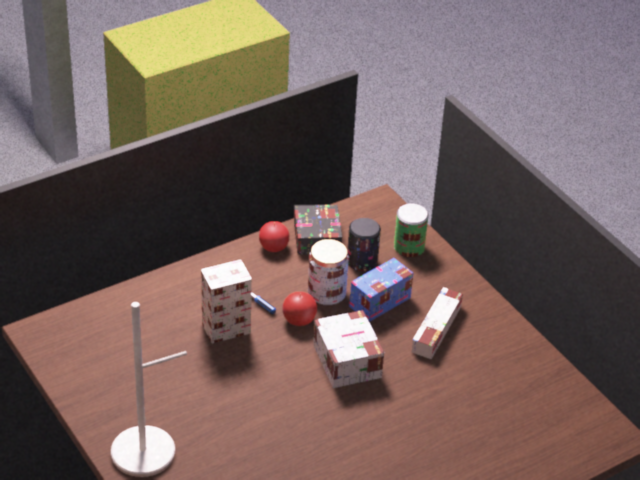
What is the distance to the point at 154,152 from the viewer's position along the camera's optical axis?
3.59 meters

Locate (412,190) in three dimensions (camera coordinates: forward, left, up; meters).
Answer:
(5.311, -0.320, 0.171)

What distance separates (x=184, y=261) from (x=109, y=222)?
0.21 meters

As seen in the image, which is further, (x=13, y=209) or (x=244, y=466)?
(x=13, y=209)

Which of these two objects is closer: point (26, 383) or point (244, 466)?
point (244, 466)

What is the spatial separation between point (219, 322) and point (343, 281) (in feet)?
1.01

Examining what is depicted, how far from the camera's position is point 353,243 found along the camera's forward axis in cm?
354.6

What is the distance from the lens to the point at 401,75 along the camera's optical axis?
229.74 inches

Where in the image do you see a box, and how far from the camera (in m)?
(437, 323), 3.415 m

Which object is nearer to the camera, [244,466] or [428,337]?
[244,466]

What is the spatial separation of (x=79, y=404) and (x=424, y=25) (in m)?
3.24

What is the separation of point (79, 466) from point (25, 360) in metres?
0.85

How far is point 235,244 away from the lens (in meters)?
3.65

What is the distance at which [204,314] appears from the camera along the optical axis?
133.77 inches

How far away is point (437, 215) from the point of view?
4.02 meters

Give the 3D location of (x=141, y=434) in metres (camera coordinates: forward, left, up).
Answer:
(3.098, 0.361, -0.393)

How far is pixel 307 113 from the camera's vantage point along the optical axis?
149.48 inches

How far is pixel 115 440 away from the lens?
3152mm
